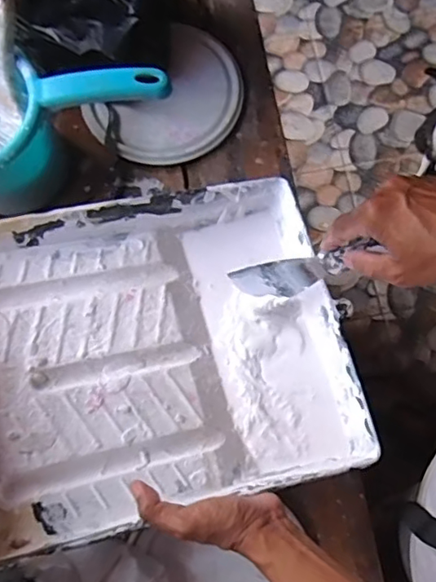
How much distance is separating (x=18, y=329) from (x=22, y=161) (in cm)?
17.9

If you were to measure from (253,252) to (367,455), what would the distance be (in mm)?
237

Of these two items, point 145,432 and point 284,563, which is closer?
point 284,563

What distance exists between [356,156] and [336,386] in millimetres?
1105

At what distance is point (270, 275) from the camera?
0.52m

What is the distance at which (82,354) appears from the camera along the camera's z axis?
1.714ft

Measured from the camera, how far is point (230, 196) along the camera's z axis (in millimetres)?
580

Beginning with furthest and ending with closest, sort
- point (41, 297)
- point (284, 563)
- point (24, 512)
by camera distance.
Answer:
point (41, 297)
point (24, 512)
point (284, 563)

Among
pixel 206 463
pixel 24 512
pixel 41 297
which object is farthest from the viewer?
pixel 41 297

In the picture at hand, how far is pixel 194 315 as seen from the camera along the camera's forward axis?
566 millimetres

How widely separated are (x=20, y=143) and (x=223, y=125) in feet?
0.75

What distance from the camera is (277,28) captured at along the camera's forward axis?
1660 mm

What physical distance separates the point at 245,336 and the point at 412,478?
0.65 m

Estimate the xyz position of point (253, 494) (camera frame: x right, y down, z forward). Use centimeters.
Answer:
(2.9, 16.9, 44.8)

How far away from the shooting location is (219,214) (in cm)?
59.7

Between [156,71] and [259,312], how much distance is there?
0.806 ft

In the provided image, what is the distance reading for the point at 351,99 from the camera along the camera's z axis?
61.27 inches

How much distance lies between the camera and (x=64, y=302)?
0.55 metres

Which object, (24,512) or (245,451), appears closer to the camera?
(24,512)

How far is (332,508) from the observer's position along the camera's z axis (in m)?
0.53

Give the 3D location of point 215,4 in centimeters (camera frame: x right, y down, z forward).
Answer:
(0.0, -34.9, 74.0)

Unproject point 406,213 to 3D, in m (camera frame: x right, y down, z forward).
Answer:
(0.126, -0.050, 0.371)

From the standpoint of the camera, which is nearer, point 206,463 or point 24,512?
point 24,512
